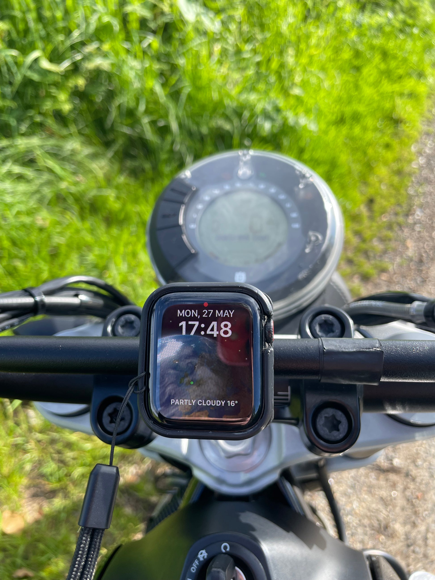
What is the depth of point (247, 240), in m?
0.251
